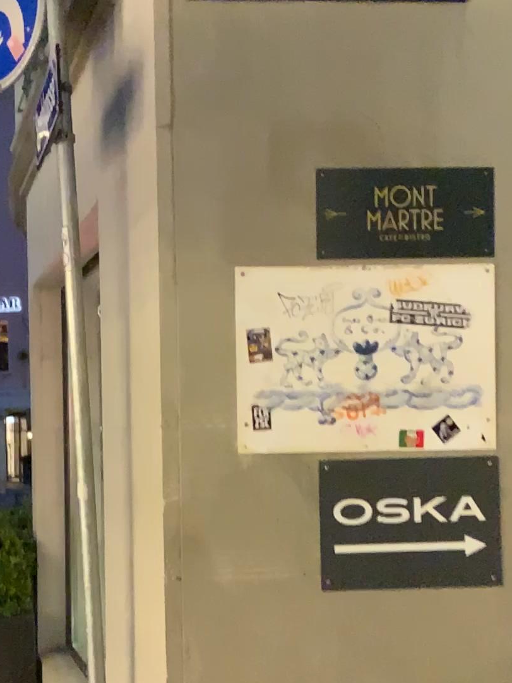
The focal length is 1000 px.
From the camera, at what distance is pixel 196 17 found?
311cm

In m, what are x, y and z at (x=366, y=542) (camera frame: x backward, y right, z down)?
(-3.03, 0.34, 0.61)

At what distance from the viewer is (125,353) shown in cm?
306

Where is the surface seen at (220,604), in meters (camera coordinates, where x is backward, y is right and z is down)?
(-2.97, -0.11, 0.79)

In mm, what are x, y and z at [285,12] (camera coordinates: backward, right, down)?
(-3138, 89, -993)

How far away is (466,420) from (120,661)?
133 centimetres

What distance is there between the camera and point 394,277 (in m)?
3.11

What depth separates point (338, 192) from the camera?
10.2 ft

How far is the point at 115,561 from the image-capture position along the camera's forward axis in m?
3.16

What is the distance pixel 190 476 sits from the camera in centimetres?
300

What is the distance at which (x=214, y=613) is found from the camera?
297 cm

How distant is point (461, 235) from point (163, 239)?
91 cm

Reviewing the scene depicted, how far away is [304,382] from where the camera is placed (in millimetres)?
3052

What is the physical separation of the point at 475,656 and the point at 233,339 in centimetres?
122

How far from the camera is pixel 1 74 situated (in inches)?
142
